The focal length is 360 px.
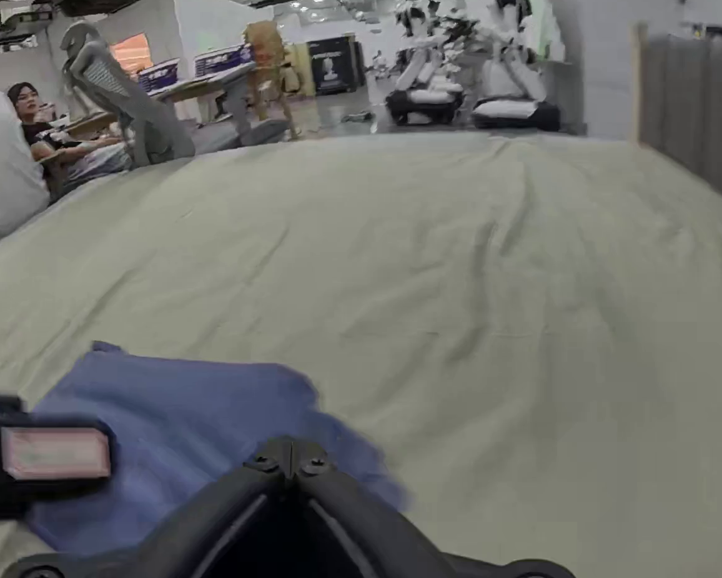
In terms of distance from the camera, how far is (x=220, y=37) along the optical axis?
19.287ft

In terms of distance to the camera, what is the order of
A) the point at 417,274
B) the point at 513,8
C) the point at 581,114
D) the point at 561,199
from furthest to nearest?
1. the point at 581,114
2. the point at 513,8
3. the point at 561,199
4. the point at 417,274

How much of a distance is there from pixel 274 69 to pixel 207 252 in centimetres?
162.6

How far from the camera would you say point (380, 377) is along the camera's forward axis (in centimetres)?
26.0

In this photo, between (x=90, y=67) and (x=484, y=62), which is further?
(x=484, y=62)

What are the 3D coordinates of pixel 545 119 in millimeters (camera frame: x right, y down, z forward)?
(1469, -1266, 2338)

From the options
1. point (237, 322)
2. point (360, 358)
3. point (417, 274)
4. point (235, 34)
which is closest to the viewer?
point (360, 358)

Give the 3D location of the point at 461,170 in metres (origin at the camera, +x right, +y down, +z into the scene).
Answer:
(0.196, -0.219, 0.638)

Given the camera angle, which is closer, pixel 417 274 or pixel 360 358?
pixel 360 358

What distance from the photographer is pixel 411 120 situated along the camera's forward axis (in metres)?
3.330

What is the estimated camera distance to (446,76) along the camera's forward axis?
3.311 m

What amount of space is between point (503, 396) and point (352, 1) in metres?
8.173

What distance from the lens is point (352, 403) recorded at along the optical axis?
24.1 centimetres

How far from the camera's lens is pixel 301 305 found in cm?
33.7

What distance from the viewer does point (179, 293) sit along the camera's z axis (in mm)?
368

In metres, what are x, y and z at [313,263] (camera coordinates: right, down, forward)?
(-0.053, -0.029, 0.400)

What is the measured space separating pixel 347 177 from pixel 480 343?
0.464 meters

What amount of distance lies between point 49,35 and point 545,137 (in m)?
8.588

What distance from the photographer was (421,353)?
0.909 feet

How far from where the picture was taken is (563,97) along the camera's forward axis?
267.1 cm

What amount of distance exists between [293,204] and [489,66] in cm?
349.7

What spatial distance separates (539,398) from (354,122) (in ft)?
13.560
